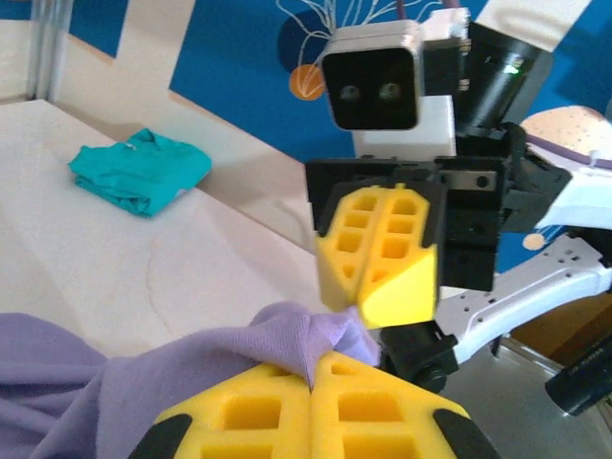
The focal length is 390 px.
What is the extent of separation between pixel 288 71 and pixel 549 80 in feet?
1.354

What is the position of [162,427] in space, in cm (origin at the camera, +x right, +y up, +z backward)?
(-2.3, -3.1, -6.1)

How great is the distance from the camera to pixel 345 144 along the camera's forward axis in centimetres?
69.5

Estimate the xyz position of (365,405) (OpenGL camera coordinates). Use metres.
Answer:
(0.011, -0.033, -0.073)

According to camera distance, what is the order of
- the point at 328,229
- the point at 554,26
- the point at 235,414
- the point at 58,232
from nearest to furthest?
the point at 235,414
the point at 328,229
the point at 58,232
the point at 554,26

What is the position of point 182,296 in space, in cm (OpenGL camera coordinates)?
(-16.3, -8.8, -51.1)

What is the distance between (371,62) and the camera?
6.32 inches

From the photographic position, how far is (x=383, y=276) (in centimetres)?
14.4

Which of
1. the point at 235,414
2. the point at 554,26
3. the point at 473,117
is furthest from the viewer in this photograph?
the point at 554,26

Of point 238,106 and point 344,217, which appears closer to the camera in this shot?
point 344,217

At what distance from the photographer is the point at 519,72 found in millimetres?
224

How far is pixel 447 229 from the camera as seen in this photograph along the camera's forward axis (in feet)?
0.648

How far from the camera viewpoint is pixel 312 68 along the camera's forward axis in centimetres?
65.1

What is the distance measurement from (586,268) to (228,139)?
1.943 feet

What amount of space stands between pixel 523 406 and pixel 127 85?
916mm

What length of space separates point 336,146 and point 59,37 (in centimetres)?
54.5

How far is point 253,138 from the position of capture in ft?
2.378

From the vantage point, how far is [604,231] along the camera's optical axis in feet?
1.413

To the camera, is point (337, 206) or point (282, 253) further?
point (282, 253)

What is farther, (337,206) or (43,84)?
(43,84)

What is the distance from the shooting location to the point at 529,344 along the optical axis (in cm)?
104.7

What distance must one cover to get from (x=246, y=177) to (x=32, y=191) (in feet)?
1.151

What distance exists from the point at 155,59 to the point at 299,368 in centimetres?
75.5
